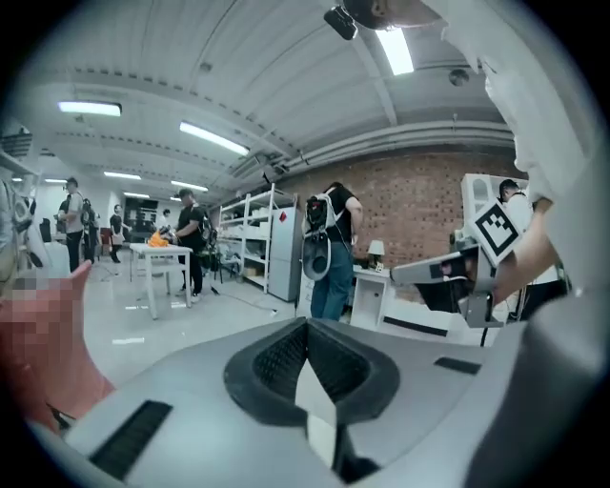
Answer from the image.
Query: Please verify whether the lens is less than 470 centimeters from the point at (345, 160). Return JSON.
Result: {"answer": true}
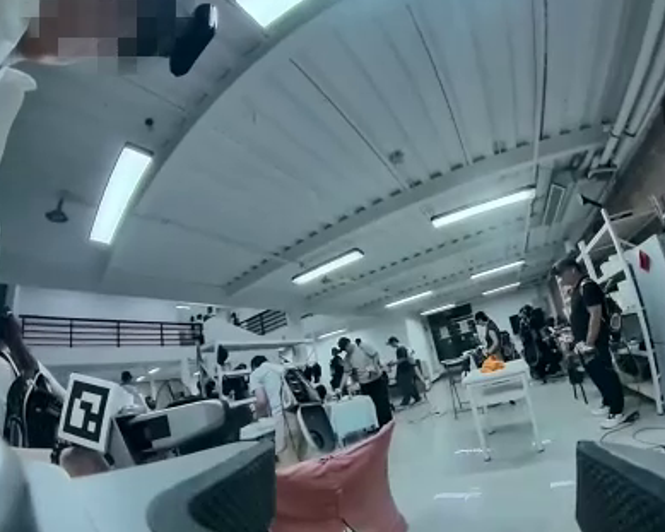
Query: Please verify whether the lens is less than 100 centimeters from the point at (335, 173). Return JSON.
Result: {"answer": false}
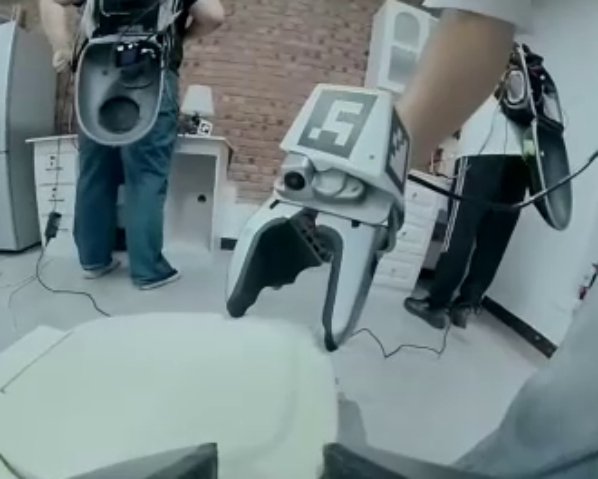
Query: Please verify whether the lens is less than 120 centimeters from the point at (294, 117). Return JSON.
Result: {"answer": false}
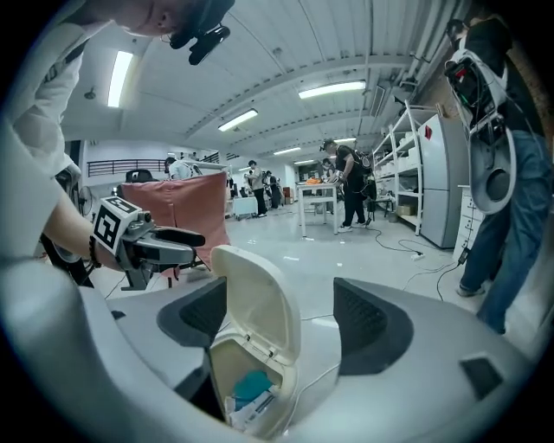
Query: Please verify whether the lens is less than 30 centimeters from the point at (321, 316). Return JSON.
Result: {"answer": false}
